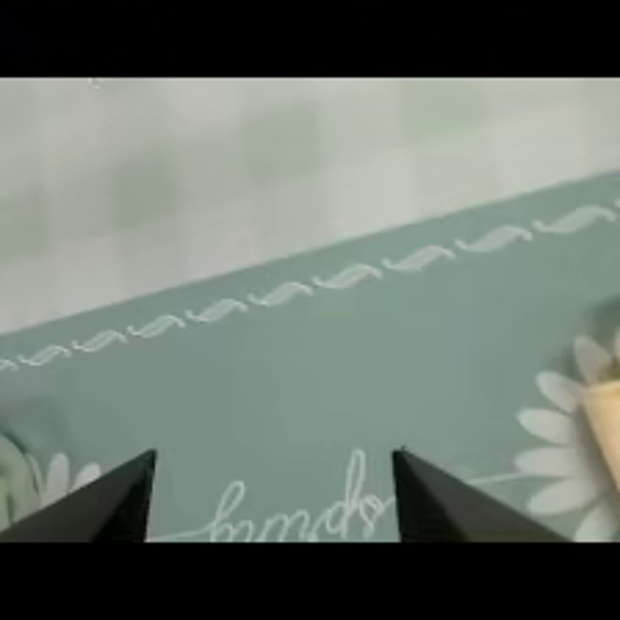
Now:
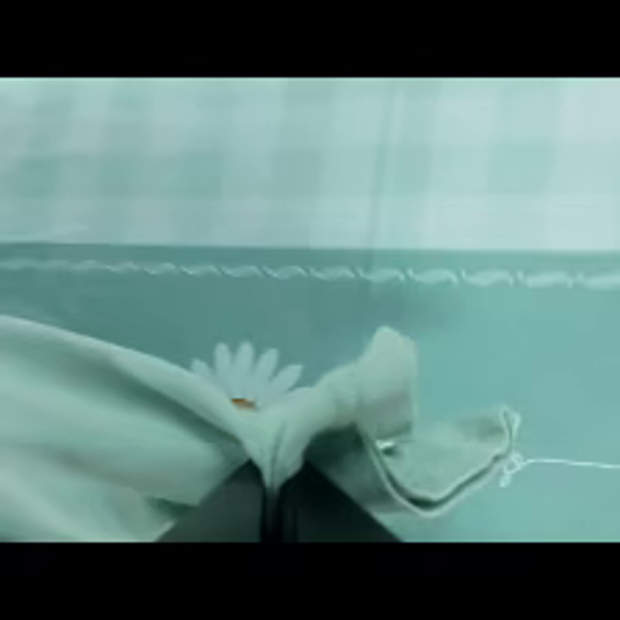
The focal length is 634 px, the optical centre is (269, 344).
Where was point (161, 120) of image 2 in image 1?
out of view
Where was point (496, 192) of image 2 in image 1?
[302, 183]
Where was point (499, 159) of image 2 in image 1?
[294, 141]
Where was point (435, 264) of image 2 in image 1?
[257, 289]
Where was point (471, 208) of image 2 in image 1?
[279, 210]
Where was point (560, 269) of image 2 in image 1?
[398, 259]
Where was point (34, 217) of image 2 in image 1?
out of view
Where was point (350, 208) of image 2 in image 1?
[142, 247]
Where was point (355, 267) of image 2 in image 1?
[167, 317]
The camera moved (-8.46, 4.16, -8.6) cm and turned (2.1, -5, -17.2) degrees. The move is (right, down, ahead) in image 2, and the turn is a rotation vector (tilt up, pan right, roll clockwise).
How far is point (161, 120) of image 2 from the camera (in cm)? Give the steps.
Same point in image 1: out of view, so can't triangulate
Depth by eye ≈ 53.6 cm
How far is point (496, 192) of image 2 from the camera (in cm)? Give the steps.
Same point in image 1: (302, 183)
Lens distortion: small
Corrected for the turn = (302, 183) rotated by (-2.1, 5, 17.2) degrees = (400, 231)
Disparity in x = 400 - 496 = -96 px
Pixels from centre = 400 - 269 = 131 px
Depth = (focal length · move right - pixels from centre · move ahead) / disparity = (634 · (-8.46) - 131 · (-8.6)) / (-96) = (-5363.64 - (-1126.6)) / (-96) = -4237.04 / (-96) = 44.1 cm
